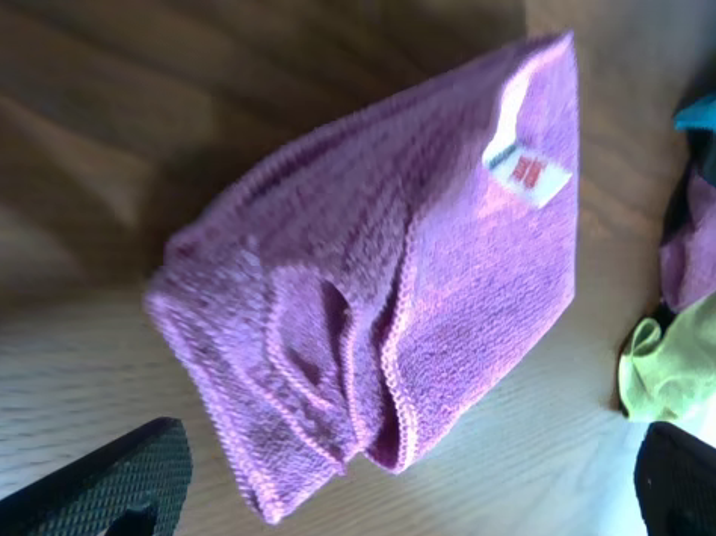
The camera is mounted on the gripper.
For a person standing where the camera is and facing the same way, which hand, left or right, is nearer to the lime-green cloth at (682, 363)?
right
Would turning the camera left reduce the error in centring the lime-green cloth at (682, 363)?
no
